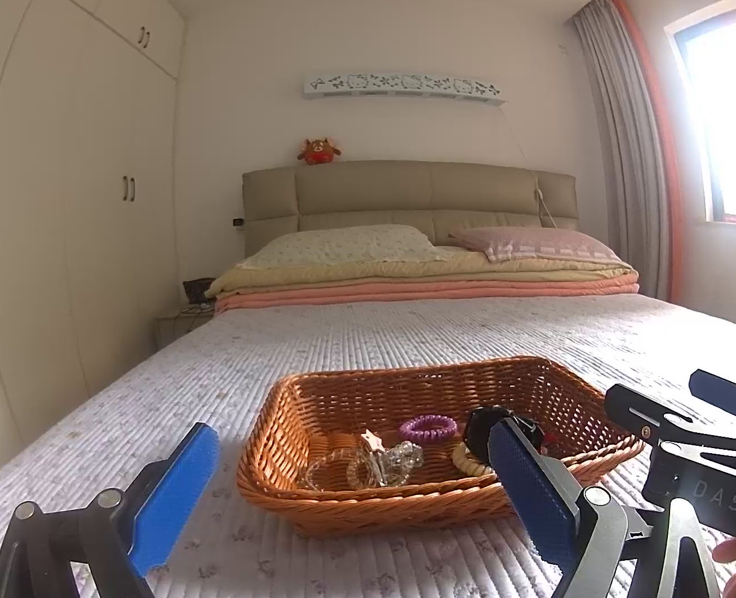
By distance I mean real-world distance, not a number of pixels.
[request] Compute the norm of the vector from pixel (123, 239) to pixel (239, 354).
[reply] approximately 1222 millimeters
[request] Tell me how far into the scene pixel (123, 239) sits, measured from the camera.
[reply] approximately 1328 millimeters
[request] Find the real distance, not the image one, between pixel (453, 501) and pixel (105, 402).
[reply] approximately 498 millimeters
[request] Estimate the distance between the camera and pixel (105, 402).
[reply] approximately 390 millimeters
